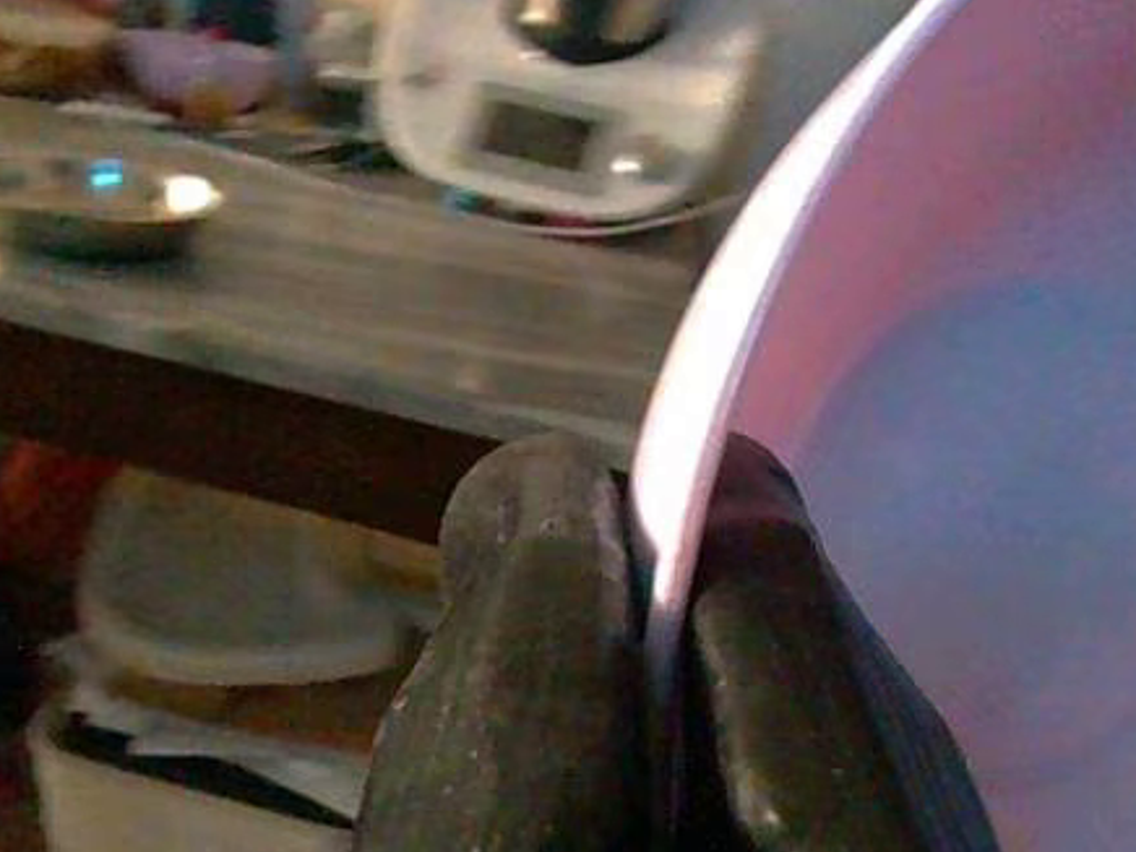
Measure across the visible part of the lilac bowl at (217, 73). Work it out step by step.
True size: about 13.0 cm
Endpoints: (126, 67), (274, 78)
Size in the image = sqrt((274 - 126)^2 + (78 - 67)^2) = 148 px
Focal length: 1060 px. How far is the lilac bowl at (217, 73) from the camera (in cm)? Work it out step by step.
Distance from the camera = focal length * true size / size in the image = 1060 * 13.0 / 148 = 93.1 cm
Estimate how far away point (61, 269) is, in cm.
51.9
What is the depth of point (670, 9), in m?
0.850
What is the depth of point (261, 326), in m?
0.501
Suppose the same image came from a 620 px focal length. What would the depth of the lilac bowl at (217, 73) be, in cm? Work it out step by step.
Distance from the camera = focal length * true size / size in the image = 620 * 13.0 / 148 = 54.5 cm
